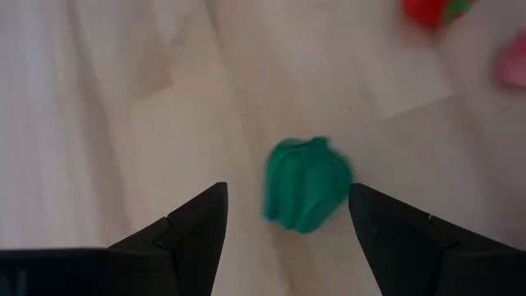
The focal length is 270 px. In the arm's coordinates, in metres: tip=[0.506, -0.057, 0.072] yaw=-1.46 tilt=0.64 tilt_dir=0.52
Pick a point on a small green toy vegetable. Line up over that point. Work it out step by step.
Small green toy vegetable: at (306, 182)
Where the gripper would land: (301, 200)
Offset right in the image ≈ 0.003 m
Offset up in the image ≈ 0.009 m
Image right, in the arm's axes = (cos(yaw), sin(yaw)) = (cos(-1.46), sin(-1.46)) = (0.111, -0.994)
Image up, in the arm's axes = (-sin(yaw), cos(yaw)) = (0.994, 0.111)
Move = offset right × image right + offset up × image up = 0.003 × (0.111, -0.994) + 0.009 × (0.994, 0.111) = (0.009, -0.002) m
New position = tip + move = (0.506, -0.057) + (0.009, -0.002) = (0.515, -0.059) m
Length of the move = √(0.009² + (-0.002)²) = 0.009 m
Lined up before the move (within 0.02 m)? 0.009 < 0.02, so yes
